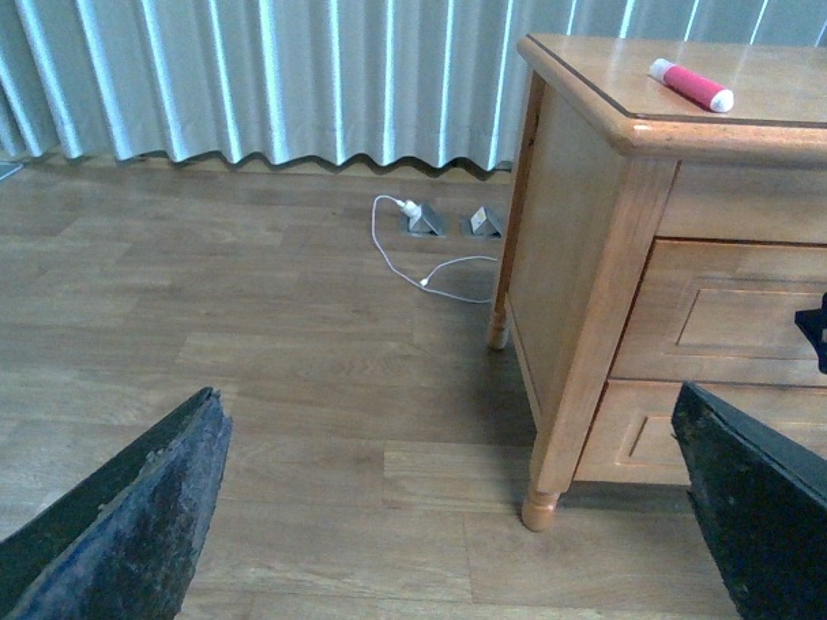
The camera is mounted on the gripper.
Are the gripper fingertips closer than 30 inches to the marker at (691, 85)?
Yes
